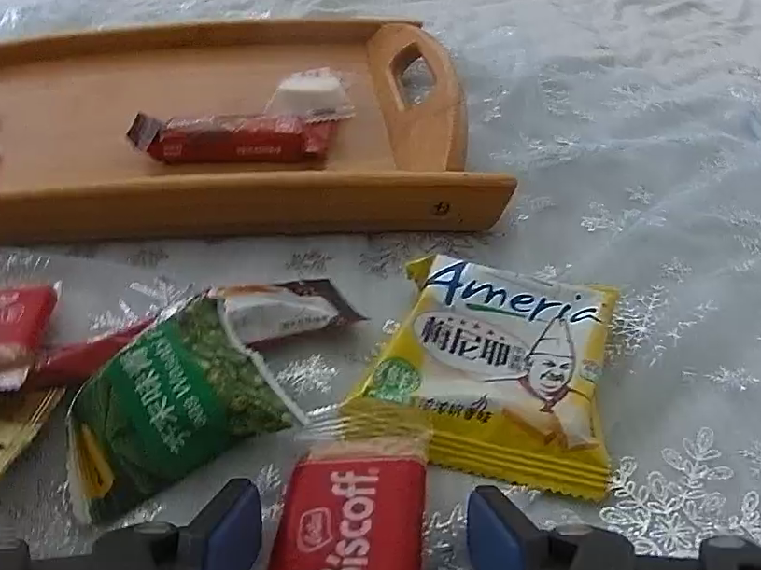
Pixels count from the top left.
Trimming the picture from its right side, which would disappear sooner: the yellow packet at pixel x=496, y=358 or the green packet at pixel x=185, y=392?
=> the yellow packet
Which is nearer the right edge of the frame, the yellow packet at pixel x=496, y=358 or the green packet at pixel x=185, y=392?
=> the yellow packet
